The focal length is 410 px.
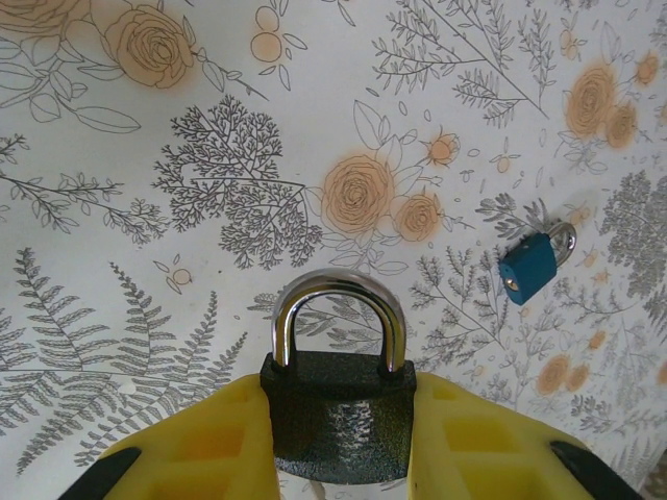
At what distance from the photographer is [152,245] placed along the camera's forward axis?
16.7 cm

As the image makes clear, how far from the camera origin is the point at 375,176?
0.204m

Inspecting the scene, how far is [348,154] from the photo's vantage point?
0.194 metres

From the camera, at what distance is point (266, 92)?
0.168m

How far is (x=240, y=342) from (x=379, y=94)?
0.450ft

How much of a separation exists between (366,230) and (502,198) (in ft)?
0.317

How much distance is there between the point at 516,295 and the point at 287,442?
0.226 m

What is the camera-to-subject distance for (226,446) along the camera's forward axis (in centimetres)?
7.2

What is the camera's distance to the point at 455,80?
207mm

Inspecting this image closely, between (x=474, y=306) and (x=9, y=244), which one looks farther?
(x=474, y=306)

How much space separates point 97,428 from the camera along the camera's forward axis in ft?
0.597

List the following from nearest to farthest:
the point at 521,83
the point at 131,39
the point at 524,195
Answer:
the point at 131,39
the point at 521,83
the point at 524,195

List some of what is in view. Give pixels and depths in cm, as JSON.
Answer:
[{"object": "black padlock", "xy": [336, 443], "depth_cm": 8.4}]

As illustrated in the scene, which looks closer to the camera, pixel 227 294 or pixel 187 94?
pixel 187 94

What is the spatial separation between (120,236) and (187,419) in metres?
0.112

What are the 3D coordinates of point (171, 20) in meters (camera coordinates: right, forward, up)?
(-0.060, 0.145, 0.083)

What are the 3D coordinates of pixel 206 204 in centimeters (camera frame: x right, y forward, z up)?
(-5.5, 17.2, 2.0)

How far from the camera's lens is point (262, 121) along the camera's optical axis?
171 mm
